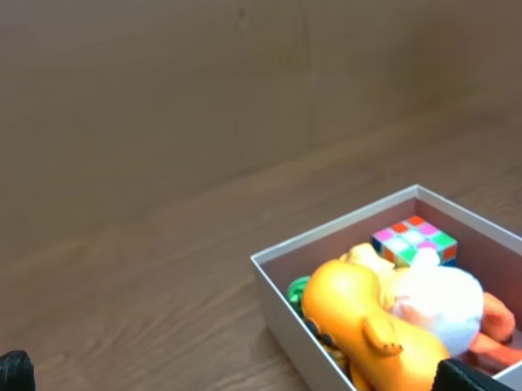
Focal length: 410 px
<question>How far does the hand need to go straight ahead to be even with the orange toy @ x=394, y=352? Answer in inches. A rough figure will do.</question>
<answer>around 5 inches</answer>
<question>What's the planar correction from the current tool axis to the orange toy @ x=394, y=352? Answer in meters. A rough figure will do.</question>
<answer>right 0.11 meters; down 0.12 meters</answer>
